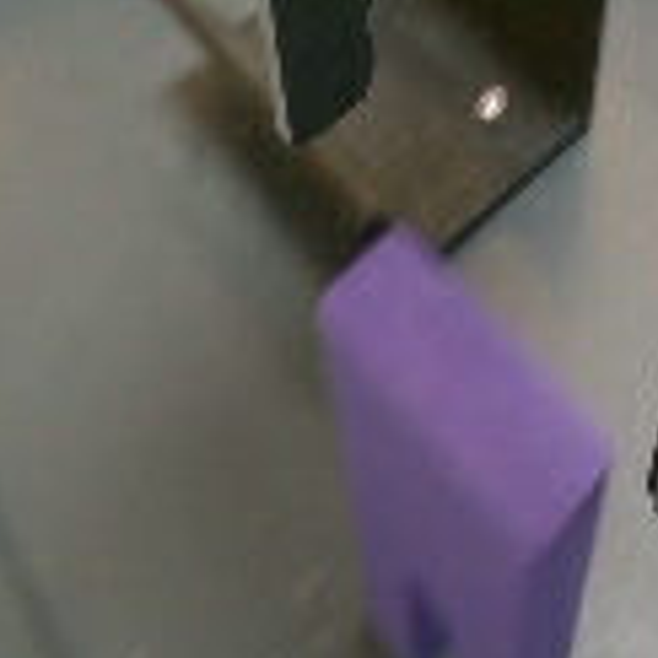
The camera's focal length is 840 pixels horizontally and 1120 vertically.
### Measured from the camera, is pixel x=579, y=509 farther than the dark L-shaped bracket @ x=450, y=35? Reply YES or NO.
NO

